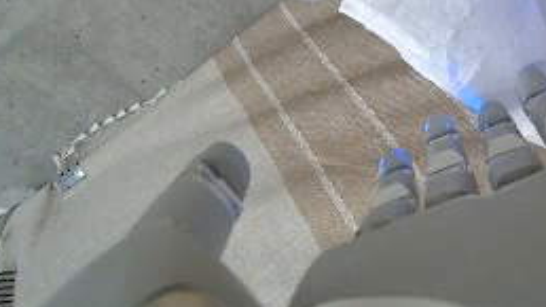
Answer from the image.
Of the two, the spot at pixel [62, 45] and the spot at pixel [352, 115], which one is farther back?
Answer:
The spot at pixel [62, 45].
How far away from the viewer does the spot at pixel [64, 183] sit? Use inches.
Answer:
~42.4 inches.
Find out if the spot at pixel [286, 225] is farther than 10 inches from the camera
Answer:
Yes.
